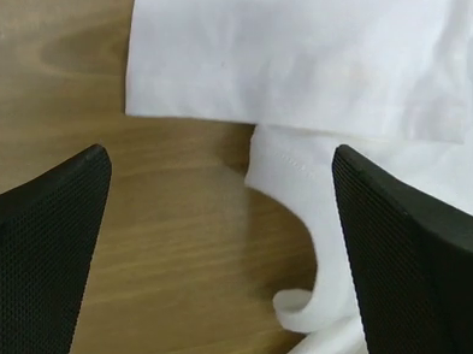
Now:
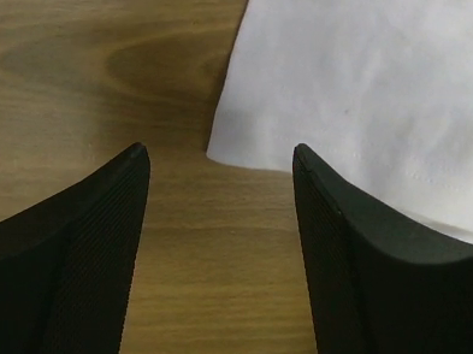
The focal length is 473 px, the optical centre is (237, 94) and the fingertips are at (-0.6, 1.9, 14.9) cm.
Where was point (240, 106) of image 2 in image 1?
[144, 73]
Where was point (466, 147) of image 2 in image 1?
[308, 72]
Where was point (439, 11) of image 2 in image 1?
out of view
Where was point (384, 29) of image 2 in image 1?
out of view
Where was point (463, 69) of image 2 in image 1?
[291, 16]
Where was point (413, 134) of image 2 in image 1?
[271, 70]
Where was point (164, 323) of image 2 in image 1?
[118, 263]
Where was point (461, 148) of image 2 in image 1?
[305, 74]
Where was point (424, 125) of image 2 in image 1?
[277, 63]
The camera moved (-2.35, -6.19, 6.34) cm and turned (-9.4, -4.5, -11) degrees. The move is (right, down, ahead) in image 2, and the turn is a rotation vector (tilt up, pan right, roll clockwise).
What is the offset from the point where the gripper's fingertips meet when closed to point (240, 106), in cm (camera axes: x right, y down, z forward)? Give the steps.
In image 1: (144, 73)
Lens distortion: small
With the camera's turn undone = (144, 73) rotated by (9.4, 4.5, 11) degrees = (193, -19)
Disparity in y = -19 - 106 = -125 px
Pixels from centre = -19 - 94 = -113 px
Depth = (focal length * move down - pixels from centre * move ahead) / disparity = (473 * (-6.19) - (-113) * 6.34) / (-125) = (-2927.87 - (-716.42)) / (-125) = -2211.45 / (-125) = 17.7 cm
Right of the camera = (x - centre x) * depth / focal length = (240 - 237) * 17.7 / 473 = 0.1 cm
Down from the camera = (y - centre y) * depth / focal length = (106 - 94) * 17.7 / 473 = 0.4 cm
Offset = (right, down, depth) - fingertips = (0.1, 0.4, 17.7) - (-0.6, 1.9, 14.9) = (0.7, -1.5, 2.8) cm
Between the fingers? no
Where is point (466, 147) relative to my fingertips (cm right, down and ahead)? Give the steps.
In image 1: (308, 72)
Lens distortion: small
With the camera's turn undone = (308, 72) rotated by (9.4, 4.5, 11) degrees = (359, 11)
Disparity in y = 11 - 147 = -136 px
Pixels from centre = 11 - 94 = -83 px
Depth = (focal length * move down - pixels from centre * move ahead) / disparity = (473 * (-6.19) - (-83) * 6.34) / (-136) = (-2927.87 - (-526.22)) / (-136) = -2401.65 / (-136) = 17.7 cm
Right of the camera = (x - centre x) * depth / focal length = (466 - 237) * 17.7 / 473 = 8.6 cm
Down from the camera = (y - centre y) * depth / focal length = (147 - 94) * 17.7 / 473 = 2.0 cm
Offset = (right, down, depth) - fingertips = (8.6, 2.0, 17.7) - (-0.6, 1.9, 14.9) = (9.2, 0.1, 2.8) cm
Between the fingers? no
